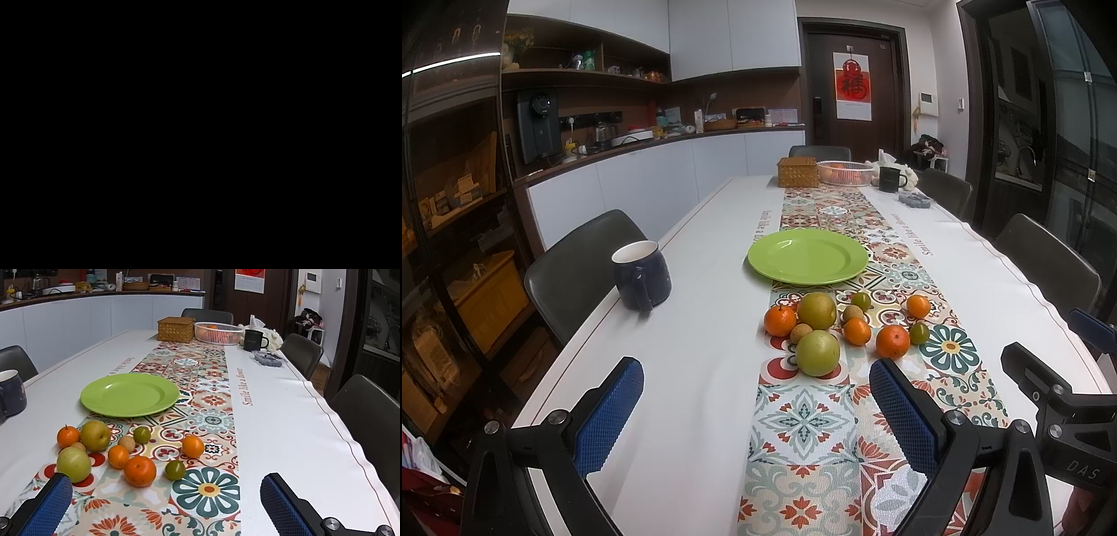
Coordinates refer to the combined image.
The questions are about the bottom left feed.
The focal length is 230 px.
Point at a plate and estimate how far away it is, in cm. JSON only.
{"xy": [130, 395], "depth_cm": 53.0}
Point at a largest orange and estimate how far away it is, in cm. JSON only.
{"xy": [140, 470], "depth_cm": 28.0}
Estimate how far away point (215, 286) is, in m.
2.235
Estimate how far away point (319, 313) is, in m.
1.880
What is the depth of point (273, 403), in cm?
52.9
